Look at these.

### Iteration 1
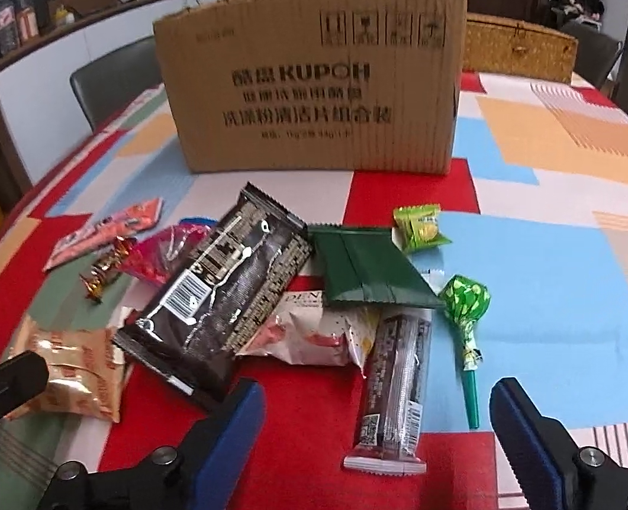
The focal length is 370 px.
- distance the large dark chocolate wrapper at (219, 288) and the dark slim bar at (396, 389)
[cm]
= 9.8
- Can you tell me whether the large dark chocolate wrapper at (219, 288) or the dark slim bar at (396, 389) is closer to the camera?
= dark slim bar
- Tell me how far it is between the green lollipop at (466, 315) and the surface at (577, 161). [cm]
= 25.5
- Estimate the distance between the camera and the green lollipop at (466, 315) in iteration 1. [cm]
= 16.1
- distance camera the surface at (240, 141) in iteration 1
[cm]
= 29.1

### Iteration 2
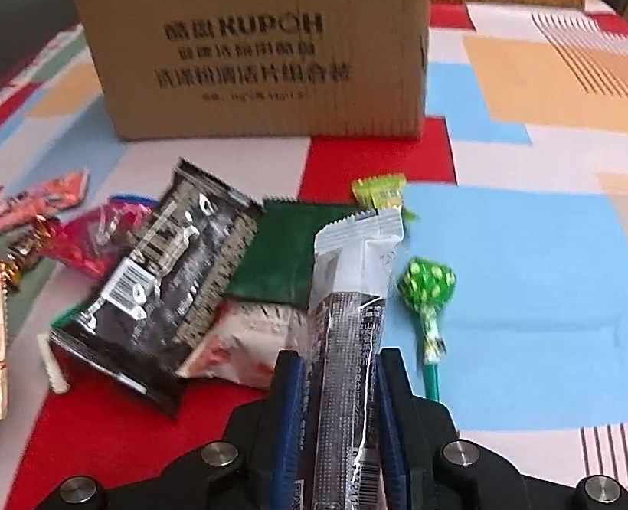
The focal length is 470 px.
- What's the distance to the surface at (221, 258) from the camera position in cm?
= 22.8
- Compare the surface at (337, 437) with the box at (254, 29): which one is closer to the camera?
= surface at (337, 437)
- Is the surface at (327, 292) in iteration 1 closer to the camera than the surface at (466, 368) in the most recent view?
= yes
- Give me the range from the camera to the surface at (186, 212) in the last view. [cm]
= 23.2
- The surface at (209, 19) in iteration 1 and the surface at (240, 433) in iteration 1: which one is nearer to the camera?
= surface at (240, 433) in iteration 1
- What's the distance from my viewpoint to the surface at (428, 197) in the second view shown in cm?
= 26.9
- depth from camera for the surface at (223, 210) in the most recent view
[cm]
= 24.1
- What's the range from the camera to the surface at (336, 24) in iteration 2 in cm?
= 25.3
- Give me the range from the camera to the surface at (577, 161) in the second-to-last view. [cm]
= 28.5
